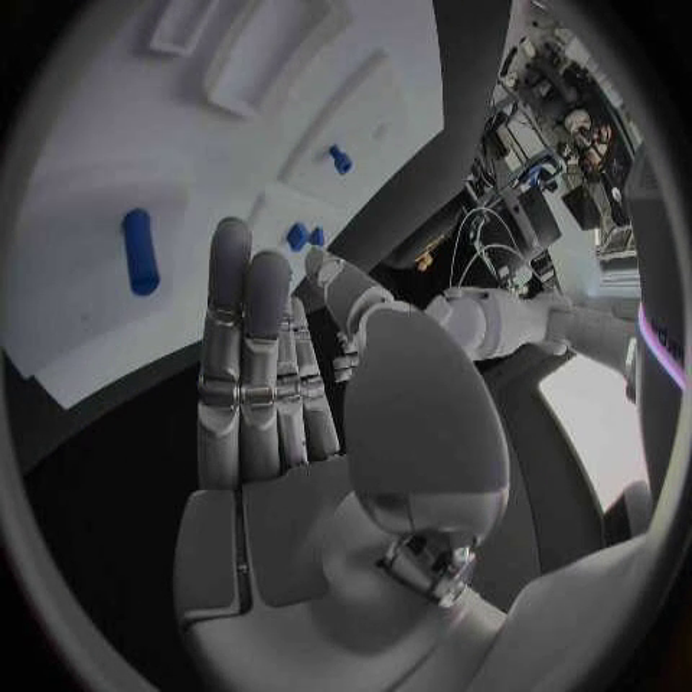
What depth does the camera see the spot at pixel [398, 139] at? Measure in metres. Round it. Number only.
0.15
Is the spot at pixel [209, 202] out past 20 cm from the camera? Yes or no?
No.
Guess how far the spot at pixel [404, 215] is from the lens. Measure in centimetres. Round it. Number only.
39
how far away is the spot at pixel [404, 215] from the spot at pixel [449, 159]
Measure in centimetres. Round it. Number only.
15
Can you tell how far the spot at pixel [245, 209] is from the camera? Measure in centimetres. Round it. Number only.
13
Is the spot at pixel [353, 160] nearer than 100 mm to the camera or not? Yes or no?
No.
